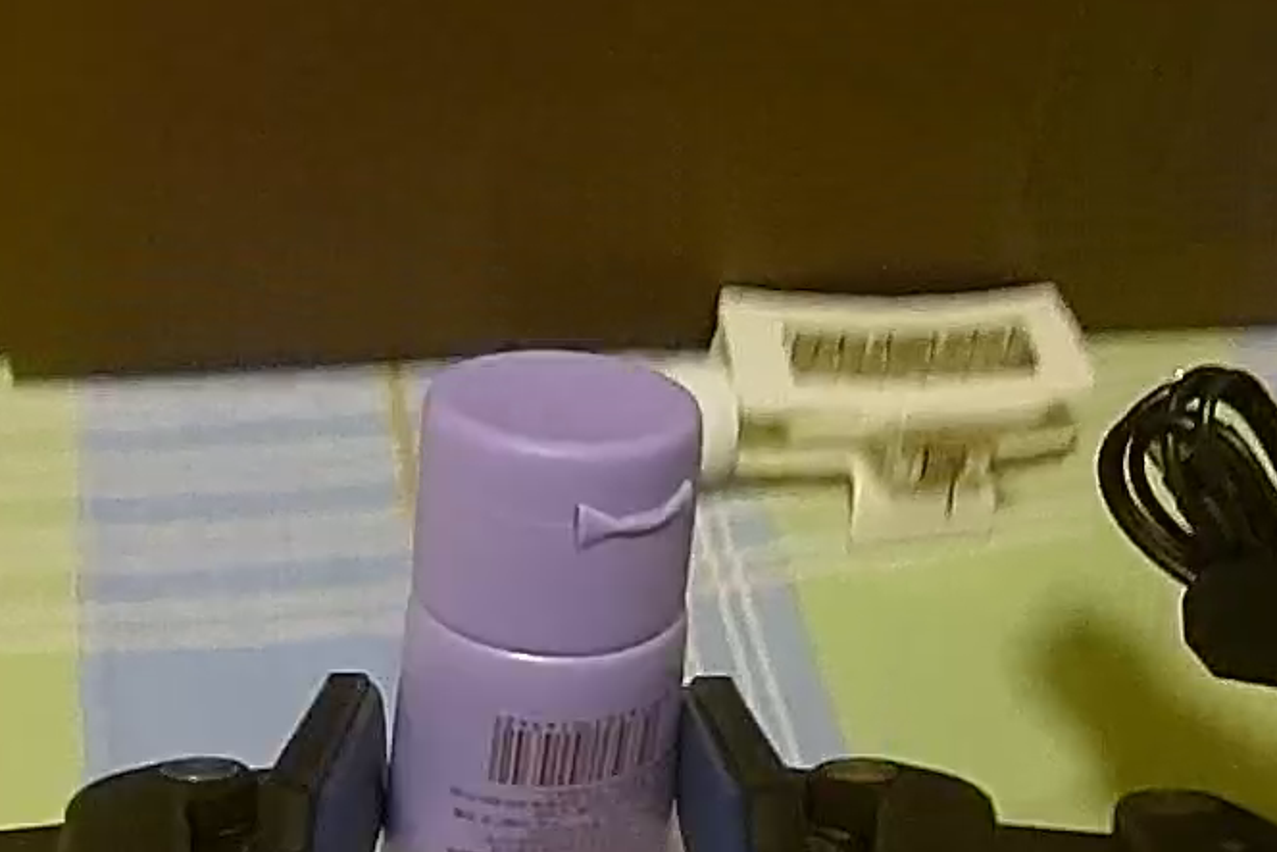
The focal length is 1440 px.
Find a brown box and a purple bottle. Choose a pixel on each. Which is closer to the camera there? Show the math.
Brown box: at (1145, 54), depth ≈ 26.3 cm
Purple bottle: at (535, 722), depth ≈ 13.4 cm
Comparison: 13.4 < 26.3
Closer: purple bottle
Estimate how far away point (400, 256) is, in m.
0.285
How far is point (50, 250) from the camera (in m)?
0.269
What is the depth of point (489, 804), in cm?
13.6
